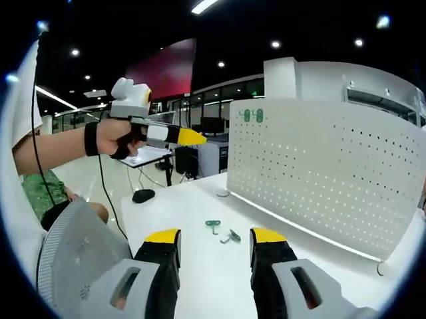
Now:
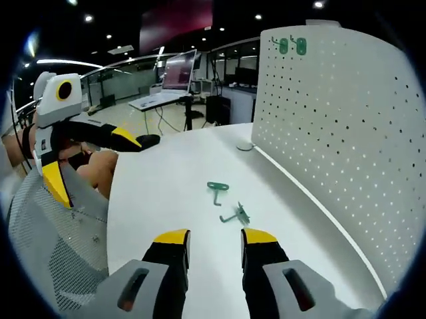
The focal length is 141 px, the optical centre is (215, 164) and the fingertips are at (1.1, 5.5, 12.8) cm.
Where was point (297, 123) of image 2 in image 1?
[264, 172]
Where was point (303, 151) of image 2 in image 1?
[273, 191]
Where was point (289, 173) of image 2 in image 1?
[264, 208]
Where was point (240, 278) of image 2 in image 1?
[248, 278]
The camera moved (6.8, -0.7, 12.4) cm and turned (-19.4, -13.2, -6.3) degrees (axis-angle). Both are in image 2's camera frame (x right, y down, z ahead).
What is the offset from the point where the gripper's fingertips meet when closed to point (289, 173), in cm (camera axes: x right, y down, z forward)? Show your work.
Match in image 1: (264, 208)
Lens distortion: small
Corrected for the turn = (264, 208) rotated by (19.4, 13.2, 6.3) degrees = (297, 168)
Disparity in x = 297 − 289 = 8 px, too small to triangulate
Depth ≈ 31.7 cm
Right of the camera ≈ 18.7 cm
Down from the camera ≈ 2.2 cm
From the fingertips = (right, down, depth) − fingertips = (18.7, 2.2, 31.7) − (1.1, 5.5, 12.8) = (17.6, -3.3, 18.9) cm
Between the fingers? no
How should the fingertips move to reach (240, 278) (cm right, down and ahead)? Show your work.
Match in image 1: (248, 278)
Lens distortion: too large to triangulate
Depth ≈ 14.4 cm
Right of the camera ≈ 3.5 cm
Down from the camera ≈ 15.7 cm
From the fingertips = (right, down, depth) − fingertips = (3.5, 15.7, 14.4) − (1.1, 5.5, 12.8) = (2.4, 10.2, 1.6) cm
Between the fingers? no
